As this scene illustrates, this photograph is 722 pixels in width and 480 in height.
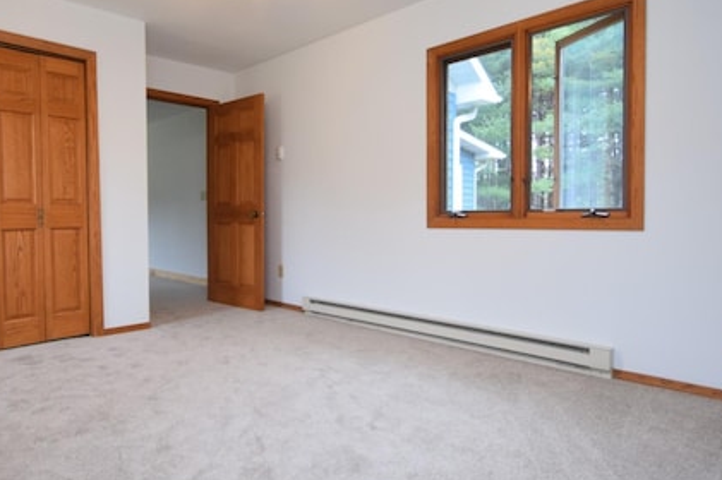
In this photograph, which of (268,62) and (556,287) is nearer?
(556,287)

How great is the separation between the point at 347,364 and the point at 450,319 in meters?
0.93

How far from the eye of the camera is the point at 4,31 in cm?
299

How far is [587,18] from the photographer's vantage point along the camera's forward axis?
9.79 feet

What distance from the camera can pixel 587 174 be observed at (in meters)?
3.02

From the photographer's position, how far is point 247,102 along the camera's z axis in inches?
181

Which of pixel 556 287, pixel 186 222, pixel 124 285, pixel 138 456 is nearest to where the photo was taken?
pixel 138 456

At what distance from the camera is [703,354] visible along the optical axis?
103 inches

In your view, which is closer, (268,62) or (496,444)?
(496,444)

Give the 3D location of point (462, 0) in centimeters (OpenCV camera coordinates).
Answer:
(70, -170, 344)

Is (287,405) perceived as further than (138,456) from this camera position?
Yes

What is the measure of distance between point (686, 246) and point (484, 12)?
1.93 meters

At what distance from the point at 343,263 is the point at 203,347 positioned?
4.93 feet

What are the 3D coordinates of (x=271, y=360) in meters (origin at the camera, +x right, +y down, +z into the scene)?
(-0.59, 0.78, 2.98)

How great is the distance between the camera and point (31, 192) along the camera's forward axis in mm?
3165

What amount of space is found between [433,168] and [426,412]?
6.35 feet

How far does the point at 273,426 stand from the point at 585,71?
2.72m

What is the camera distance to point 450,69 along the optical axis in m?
3.64

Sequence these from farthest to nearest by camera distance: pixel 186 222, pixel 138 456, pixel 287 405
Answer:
1. pixel 186 222
2. pixel 287 405
3. pixel 138 456

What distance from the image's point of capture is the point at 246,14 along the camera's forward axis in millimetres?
3653

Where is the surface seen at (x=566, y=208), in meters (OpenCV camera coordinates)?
(1.26, -0.20, 3.09)

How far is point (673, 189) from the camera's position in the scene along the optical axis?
8.77 feet

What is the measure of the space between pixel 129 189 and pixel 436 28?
2703 mm
